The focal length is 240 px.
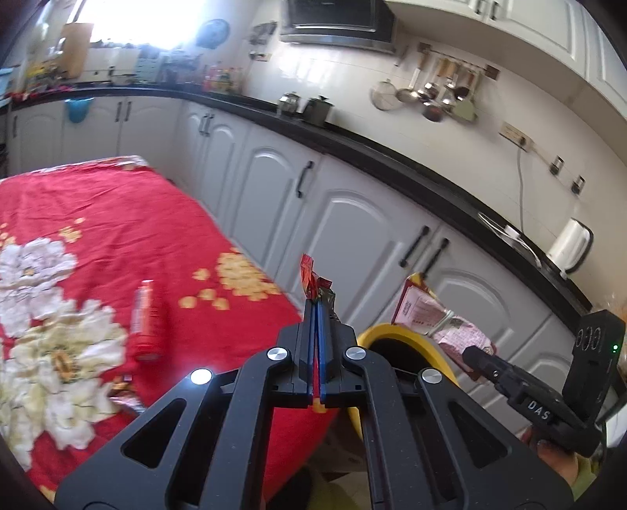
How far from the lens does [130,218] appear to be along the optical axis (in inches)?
11.98

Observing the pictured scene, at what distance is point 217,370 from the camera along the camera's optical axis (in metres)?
0.20

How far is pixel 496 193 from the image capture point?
0.82 meters

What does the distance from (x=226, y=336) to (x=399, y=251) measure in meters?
0.51

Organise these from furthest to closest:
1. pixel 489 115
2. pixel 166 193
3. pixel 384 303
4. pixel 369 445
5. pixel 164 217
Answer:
pixel 489 115 > pixel 384 303 > pixel 166 193 > pixel 164 217 > pixel 369 445

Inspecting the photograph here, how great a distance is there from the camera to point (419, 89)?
0.90 meters

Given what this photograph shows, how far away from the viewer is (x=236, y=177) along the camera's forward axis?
3.234 feet

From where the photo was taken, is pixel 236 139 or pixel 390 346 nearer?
pixel 390 346

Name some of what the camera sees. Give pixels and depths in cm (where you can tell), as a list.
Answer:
- black counter (392, 155)
- red wrapper (312, 281): 12.2 cm

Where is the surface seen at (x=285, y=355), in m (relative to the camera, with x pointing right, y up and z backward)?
(-0.010, -0.036, -0.076)

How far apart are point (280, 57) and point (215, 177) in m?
1.13

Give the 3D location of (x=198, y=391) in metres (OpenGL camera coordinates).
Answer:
(-0.034, -0.042, -0.057)

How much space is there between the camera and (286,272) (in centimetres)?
90.0

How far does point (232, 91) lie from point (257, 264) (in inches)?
59.57

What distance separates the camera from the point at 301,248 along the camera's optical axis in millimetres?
826

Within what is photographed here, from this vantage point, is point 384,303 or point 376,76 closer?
point 384,303

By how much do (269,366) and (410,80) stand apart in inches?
52.21

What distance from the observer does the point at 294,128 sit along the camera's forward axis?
0.72 metres
